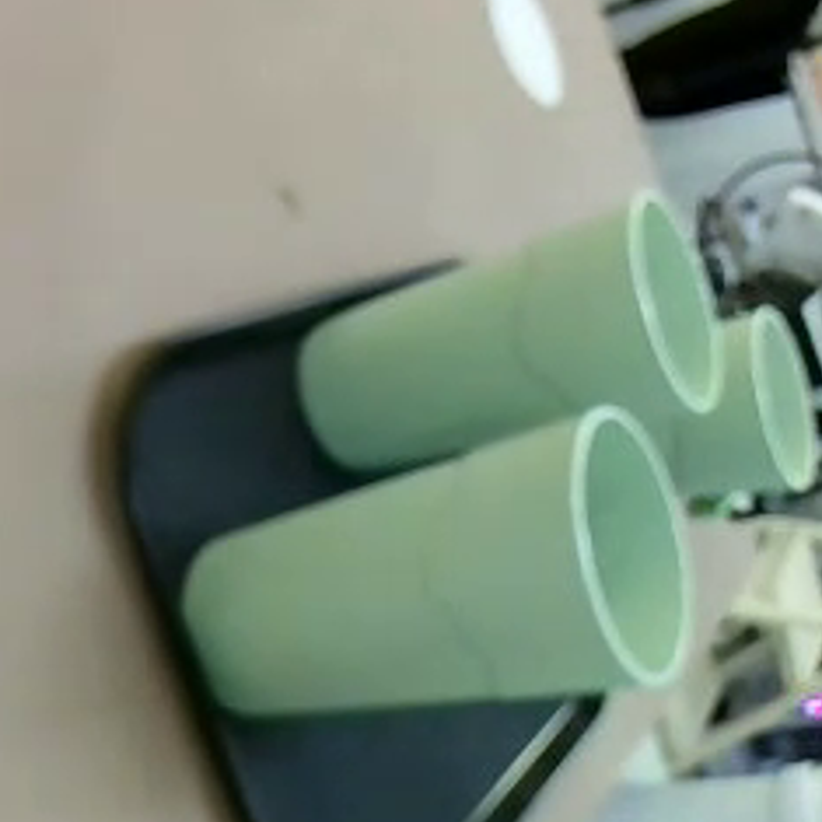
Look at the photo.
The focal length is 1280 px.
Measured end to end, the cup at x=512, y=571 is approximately 0.170 m.
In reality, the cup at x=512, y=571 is 0.072 m wide.
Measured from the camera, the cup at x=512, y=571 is 0.367 m away.
